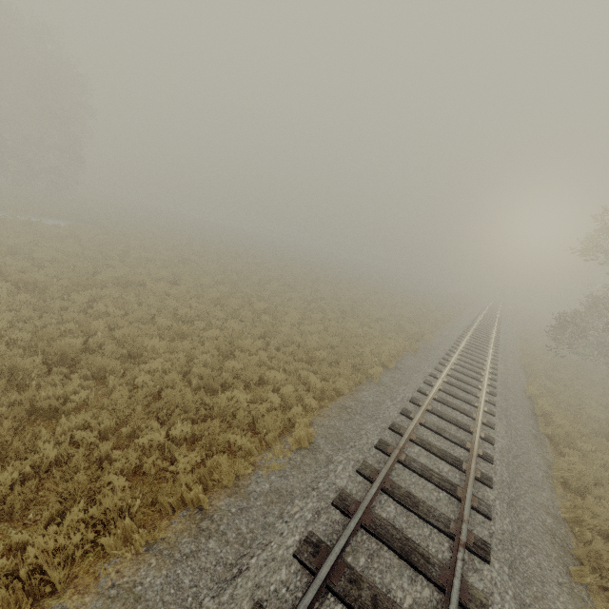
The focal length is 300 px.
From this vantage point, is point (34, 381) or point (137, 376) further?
point (137, 376)

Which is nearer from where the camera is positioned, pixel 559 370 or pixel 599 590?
pixel 599 590

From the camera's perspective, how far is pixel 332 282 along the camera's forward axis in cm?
3091

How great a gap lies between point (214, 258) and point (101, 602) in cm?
2513

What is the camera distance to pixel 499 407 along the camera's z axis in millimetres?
11328

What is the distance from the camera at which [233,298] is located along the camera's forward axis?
52.0 feet

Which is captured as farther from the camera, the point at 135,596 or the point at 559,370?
the point at 559,370

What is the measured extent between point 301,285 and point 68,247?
585 inches

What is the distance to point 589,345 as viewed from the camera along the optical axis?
20.0 metres

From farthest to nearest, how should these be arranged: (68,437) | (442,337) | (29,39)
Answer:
(29,39) > (442,337) > (68,437)

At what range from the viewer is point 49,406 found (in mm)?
6238

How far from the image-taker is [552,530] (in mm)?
6453

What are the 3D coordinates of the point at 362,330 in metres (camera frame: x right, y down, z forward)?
(3.15, 1.43, 16.66)

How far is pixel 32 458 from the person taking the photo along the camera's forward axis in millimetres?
5000

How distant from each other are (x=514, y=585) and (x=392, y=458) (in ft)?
8.32

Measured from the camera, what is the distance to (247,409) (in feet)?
25.6

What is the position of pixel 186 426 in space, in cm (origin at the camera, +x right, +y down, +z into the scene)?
(-253, 261, 651)

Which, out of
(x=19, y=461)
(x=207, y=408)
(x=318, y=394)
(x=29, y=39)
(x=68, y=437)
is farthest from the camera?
(x=29, y=39)
